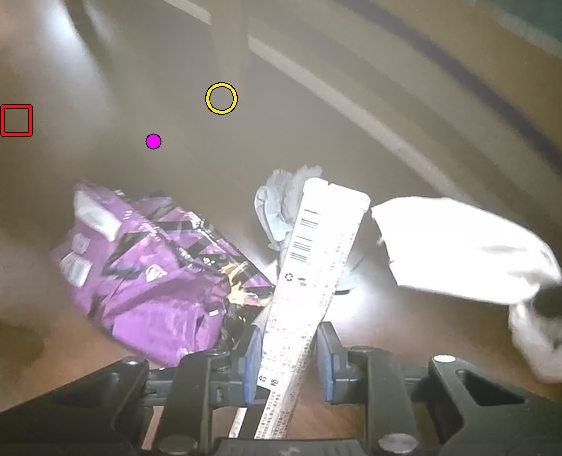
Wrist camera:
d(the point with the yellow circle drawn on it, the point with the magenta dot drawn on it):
88 mm
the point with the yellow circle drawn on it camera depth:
396 mm
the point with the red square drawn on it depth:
388 mm
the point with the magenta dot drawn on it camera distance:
376 mm
